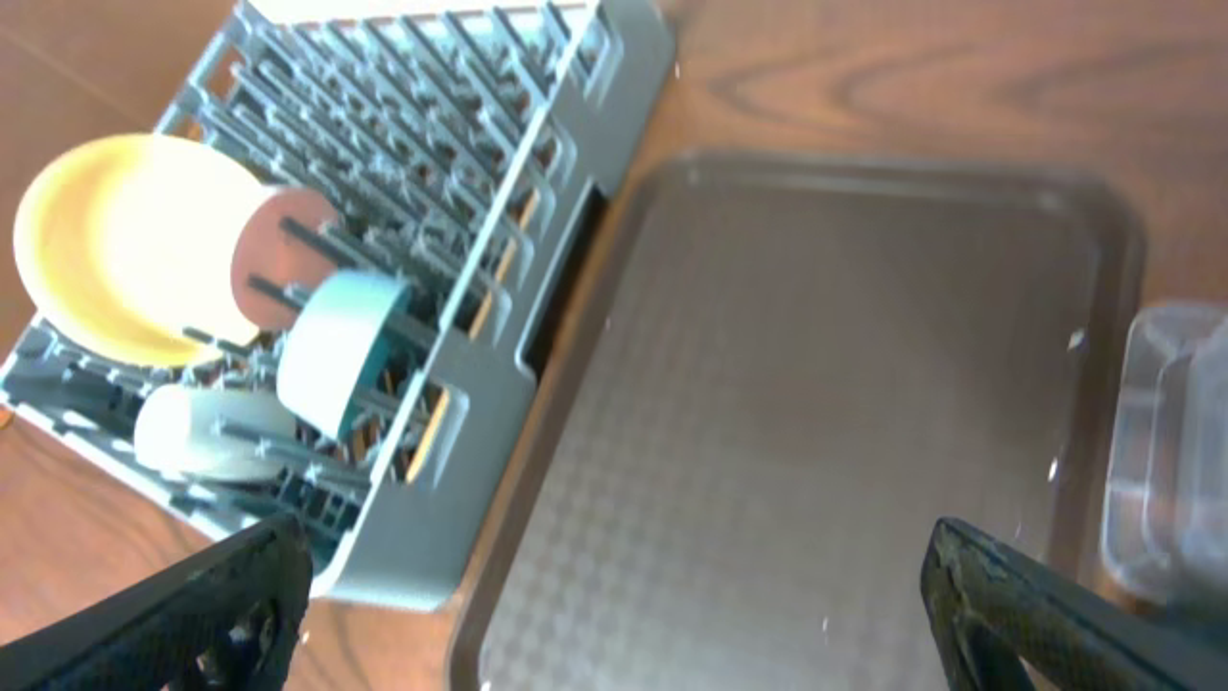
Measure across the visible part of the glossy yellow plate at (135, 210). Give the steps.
Real size ≈ 18.0 cm
Edges: (132, 363), (141, 135)
Size in pixels = √((141 − 132)² + (363 − 135)²) = 228 px
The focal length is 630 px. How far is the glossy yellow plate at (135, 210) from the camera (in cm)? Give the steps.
Distance from the camera = focal length × real size / size in pixels = 630 × 18.0 / 228 = 49.7 cm
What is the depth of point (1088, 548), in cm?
28.1
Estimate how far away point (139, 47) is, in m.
0.755
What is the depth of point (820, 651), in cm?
30.9
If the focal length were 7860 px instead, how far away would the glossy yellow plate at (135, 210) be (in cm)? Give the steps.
Distance from the camera = focal length × real size / size in pixels = 7860 × 18.0 / 228 = 620.5 cm
